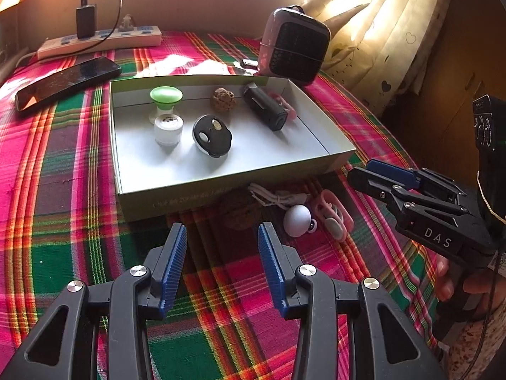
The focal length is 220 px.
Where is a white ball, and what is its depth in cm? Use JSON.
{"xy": [298, 221], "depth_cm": 15.6}
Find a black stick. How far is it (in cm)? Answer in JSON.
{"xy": [264, 107], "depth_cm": 24.4}
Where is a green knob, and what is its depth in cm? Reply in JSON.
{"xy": [166, 98], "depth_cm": 19.7}
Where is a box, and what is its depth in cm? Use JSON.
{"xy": [311, 165], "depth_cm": 18.8}
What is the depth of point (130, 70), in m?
0.281
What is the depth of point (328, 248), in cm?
16.9
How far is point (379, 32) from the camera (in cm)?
50.2
